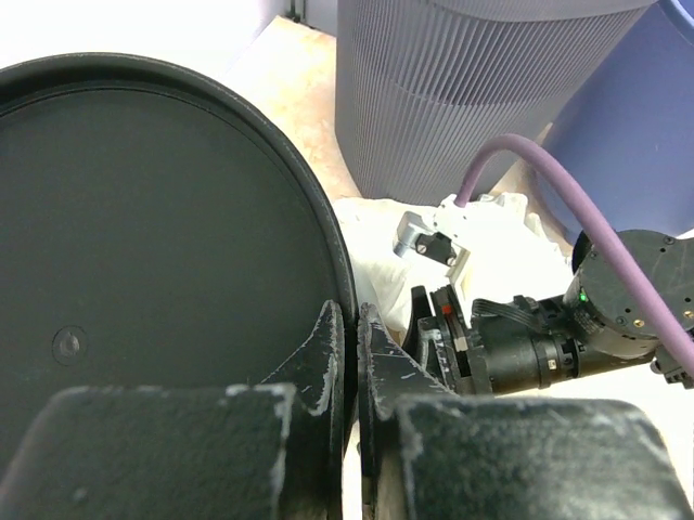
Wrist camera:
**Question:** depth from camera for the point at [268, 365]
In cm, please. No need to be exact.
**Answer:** From where the picture was taken, the point at [268, 365] is about 15 cm away.

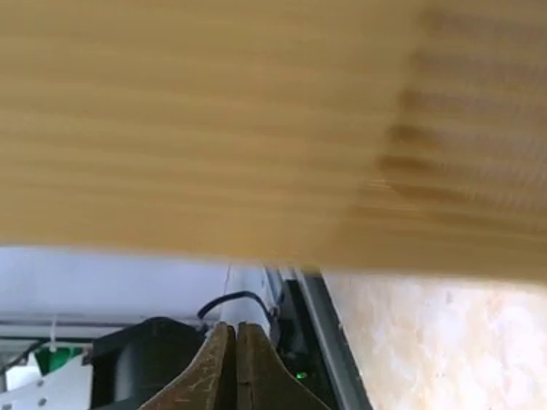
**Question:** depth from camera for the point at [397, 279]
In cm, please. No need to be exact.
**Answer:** From where the picture was taken, the point at [397, 279] is about 31 cm away.

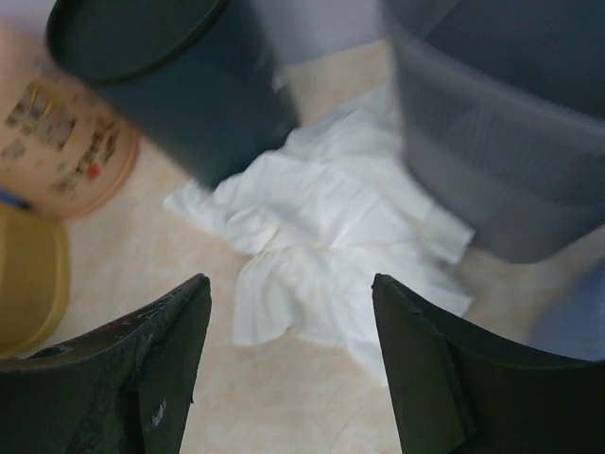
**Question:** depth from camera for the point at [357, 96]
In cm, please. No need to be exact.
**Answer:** From where the picture was taken, the point at [357, 96] is about 59 cm away.

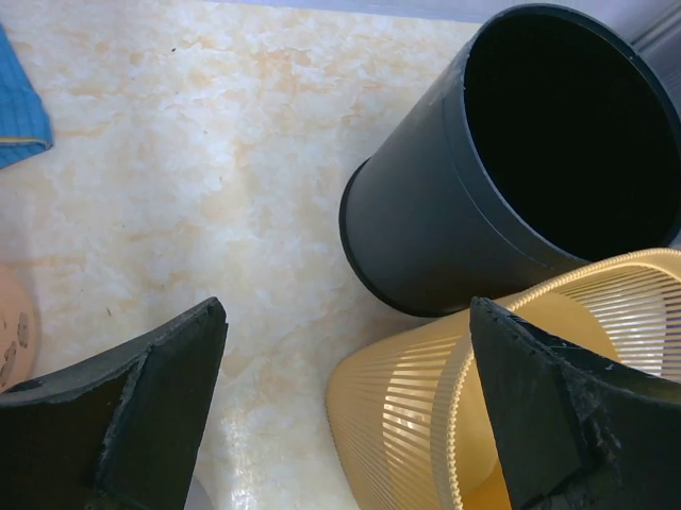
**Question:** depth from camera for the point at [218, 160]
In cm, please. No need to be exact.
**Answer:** From where the picture was taken, the point at [218, 160] is about 49 cm away.

